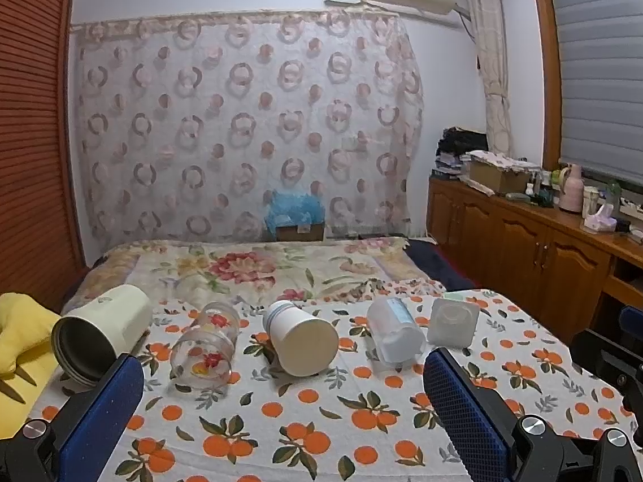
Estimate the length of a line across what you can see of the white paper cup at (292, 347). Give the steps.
Real span ≈ 6.8 cm
Edge pixels: (281, 369), (311, 314)
Apparent span = √((311 - 281)² + (369 - 314)²) = 63 px
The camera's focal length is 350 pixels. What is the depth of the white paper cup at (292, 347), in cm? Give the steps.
Distance from the camera = focal length × real span / apparent span = 350 × 6.8 / 63 = 37.8 cm
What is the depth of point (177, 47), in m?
1.85
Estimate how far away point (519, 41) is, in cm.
153.4
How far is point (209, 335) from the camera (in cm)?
34.3
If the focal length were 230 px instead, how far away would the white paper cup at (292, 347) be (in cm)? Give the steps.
Distance from the camera = focal length × real span / apparent span = 230 × 6.8 / 63 = 24.8 cm
